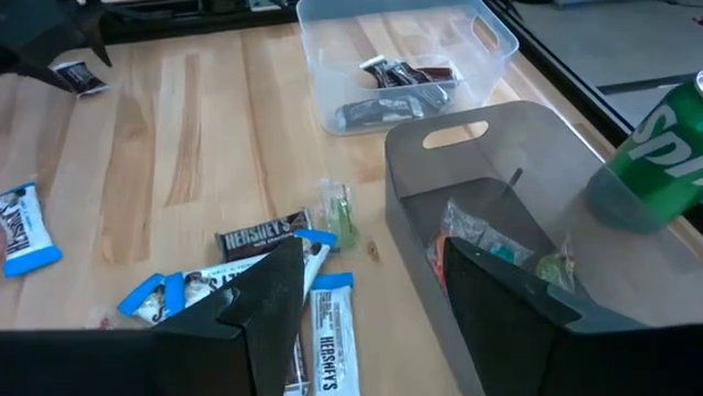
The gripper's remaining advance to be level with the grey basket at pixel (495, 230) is 17 cm.
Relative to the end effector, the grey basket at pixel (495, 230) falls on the right.
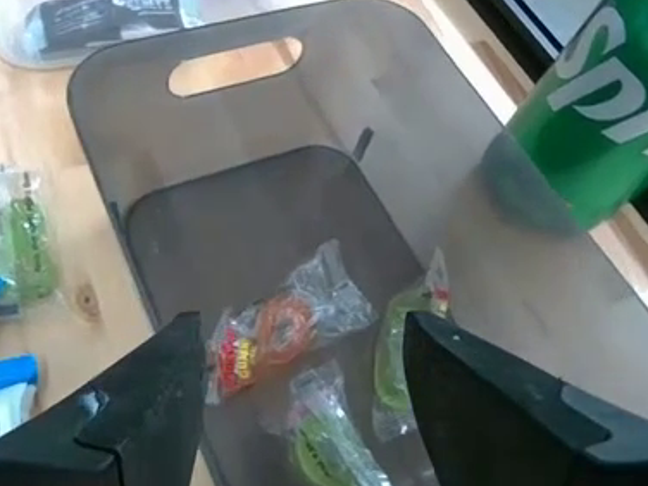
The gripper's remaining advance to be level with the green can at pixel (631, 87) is 11 cm.
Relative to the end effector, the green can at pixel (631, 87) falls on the right.
